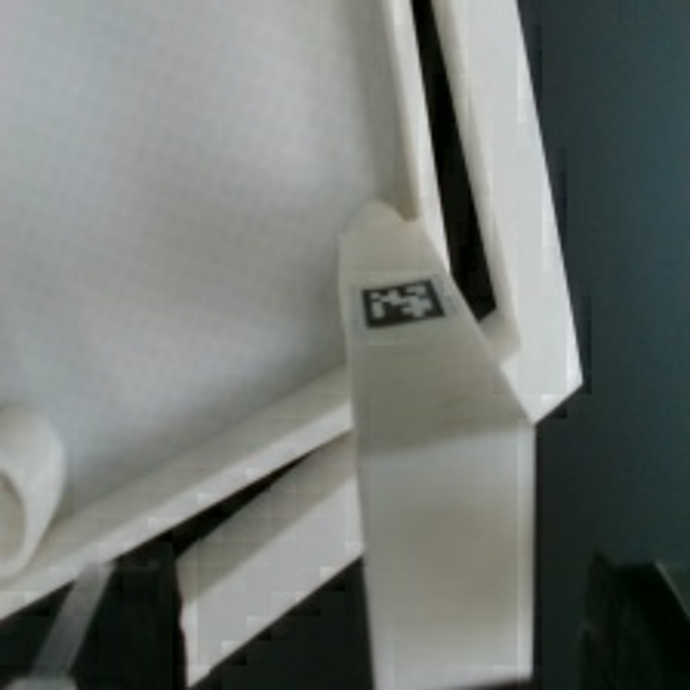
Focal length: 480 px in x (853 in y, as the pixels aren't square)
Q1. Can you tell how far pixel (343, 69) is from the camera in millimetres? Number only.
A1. 192

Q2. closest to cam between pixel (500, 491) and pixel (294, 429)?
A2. pixel (500, 491)

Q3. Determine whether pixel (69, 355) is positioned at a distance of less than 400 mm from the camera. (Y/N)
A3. Y

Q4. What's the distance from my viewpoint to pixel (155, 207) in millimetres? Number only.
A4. 199

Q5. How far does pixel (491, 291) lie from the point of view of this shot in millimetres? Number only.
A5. 208

